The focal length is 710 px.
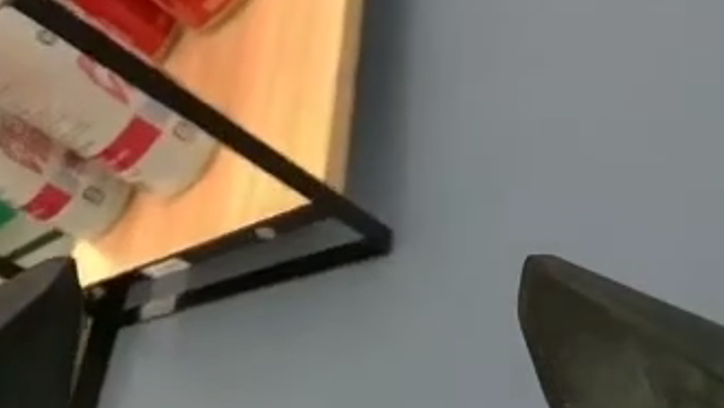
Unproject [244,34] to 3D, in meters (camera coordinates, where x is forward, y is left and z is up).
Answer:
(0.402, 0.068, 0.098)

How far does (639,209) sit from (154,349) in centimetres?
25.8

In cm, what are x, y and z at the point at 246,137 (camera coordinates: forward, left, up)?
(24.9, 4.1, 2.4)

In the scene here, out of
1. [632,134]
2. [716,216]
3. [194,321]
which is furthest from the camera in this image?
[194,321]

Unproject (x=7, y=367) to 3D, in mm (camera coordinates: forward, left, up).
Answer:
(76, 40, -19)

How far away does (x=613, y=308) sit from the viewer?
0.303ft

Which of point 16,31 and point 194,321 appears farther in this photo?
point 194,321

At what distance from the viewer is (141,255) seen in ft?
1.143

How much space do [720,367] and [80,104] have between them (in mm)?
272

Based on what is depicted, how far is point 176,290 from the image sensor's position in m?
0.397

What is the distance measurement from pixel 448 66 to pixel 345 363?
144 mm

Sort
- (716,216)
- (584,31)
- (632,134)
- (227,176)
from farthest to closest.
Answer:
(227,176) → (584,31) → (632,134) → (716,216)

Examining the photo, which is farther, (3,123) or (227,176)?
(227,176)

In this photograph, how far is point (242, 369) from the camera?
1.070 feet

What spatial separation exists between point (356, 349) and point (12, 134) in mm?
180

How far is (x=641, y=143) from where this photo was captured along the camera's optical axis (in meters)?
0.249

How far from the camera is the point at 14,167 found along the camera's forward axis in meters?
0.317

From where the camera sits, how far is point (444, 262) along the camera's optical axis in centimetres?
28.0

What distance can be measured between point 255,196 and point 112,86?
3.15 inches

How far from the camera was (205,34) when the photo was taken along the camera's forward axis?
0.440m

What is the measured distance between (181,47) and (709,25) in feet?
1.028

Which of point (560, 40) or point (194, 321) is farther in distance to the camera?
point (194, 321)

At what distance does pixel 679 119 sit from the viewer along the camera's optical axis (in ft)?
0.800
